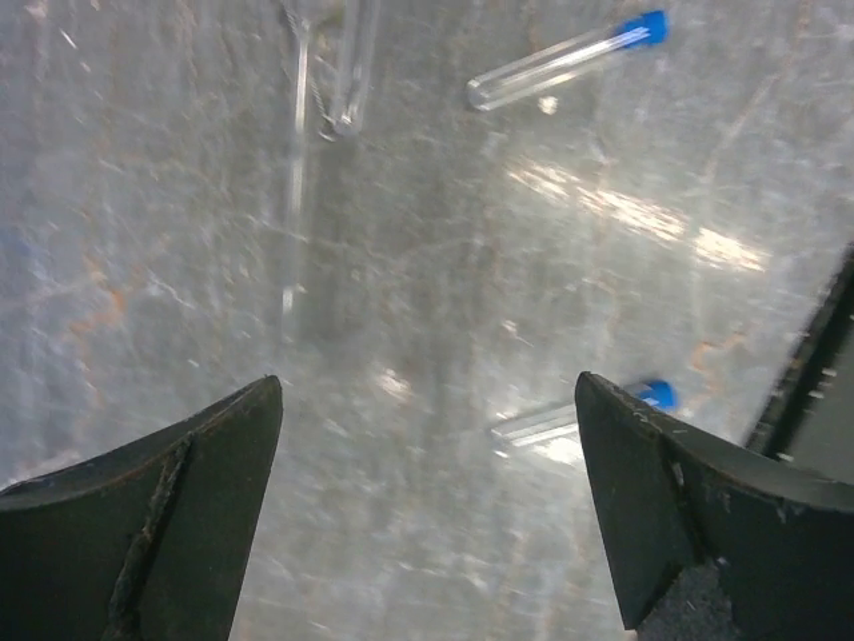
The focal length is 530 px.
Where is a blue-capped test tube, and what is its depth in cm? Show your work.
Location: (565, 60)
Endpoints: (561, 43), (575, 77)
Size in pixels = sqrt((575 - 561)^2 + (77 - 43)^2) = 37 px
Physical size ≈ 1.5 cm
Distance from the camera = focal length * physical size / size in pixels = 530 * 1.5 / 37 = 21.5 cm
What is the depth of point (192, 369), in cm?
24.5
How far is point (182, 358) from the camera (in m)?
0.245
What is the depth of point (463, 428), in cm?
24.7
